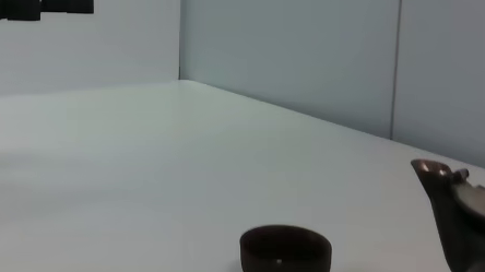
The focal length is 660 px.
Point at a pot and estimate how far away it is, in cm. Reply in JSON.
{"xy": [477, 259], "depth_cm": 29.4}
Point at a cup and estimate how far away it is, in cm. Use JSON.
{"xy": [284, 261], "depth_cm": 35.6}
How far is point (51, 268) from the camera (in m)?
0.40
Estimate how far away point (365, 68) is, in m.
0.74
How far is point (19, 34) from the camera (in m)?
0.86
